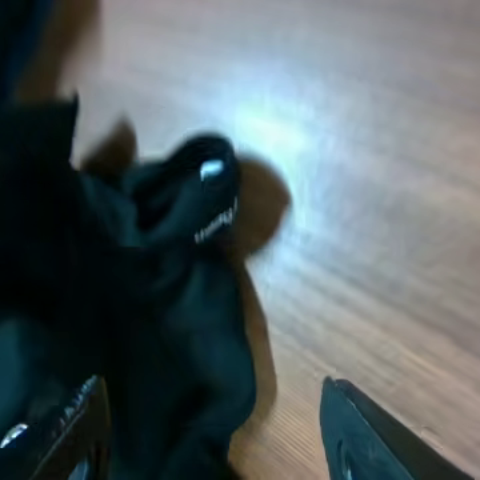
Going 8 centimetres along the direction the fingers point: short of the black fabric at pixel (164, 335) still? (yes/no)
yes
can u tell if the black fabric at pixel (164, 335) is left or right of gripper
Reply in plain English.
Horizontally, the black fabric at pixel (164, 335) is offset from the gripper to the left.
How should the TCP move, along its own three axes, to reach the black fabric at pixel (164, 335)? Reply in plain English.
In the end effector's own frame, reaching the black fabric at pixel (164, 335) takes a move of 3.9 centimetres left, 9.5 centimetres down and 14.8 centimetres forward.
